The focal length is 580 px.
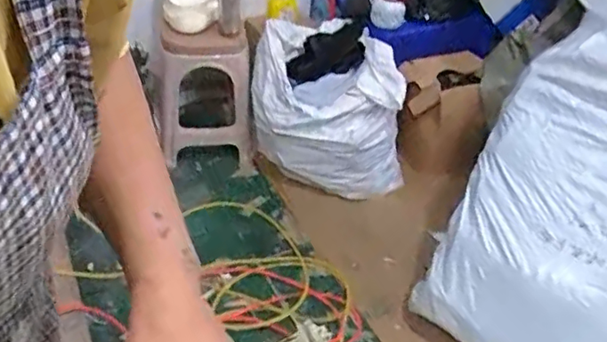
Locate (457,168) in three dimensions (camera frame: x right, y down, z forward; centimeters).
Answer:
(48.8, -0.7, 183.1)

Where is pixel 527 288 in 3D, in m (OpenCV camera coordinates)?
(0.525, 0.274, 1.359)

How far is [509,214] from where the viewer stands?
139.5 centimetres

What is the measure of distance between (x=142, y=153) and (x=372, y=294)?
1331 mm

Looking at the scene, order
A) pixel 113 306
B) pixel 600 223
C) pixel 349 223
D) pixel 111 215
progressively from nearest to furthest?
pixel 111 215
pixel 600 223
pixel 113 306
pixel 349 223

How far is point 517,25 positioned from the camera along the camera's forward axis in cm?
213.1

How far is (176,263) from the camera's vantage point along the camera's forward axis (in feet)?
1.285

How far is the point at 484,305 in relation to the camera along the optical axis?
4.599 feet

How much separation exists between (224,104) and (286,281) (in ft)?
2.225

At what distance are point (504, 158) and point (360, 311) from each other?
56.3cm

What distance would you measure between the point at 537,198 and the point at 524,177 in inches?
2.19

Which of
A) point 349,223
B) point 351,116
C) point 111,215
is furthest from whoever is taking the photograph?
point 349,223

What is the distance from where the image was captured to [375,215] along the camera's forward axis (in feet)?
6.617

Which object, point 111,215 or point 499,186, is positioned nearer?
point 111,215

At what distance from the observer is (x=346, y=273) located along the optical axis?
164.9 centimetres

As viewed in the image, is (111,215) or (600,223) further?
(600,223)

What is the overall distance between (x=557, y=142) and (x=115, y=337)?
116.5 centimetres

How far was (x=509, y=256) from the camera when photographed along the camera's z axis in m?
1.387

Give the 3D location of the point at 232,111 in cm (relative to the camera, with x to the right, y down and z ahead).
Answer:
(-24.3, -20.3, 198.9)

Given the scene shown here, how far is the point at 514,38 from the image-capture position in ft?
6.589

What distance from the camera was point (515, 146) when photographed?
54.99 inches

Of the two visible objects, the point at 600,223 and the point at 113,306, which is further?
the point at 113,306

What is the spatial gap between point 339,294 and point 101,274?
2.107 feet
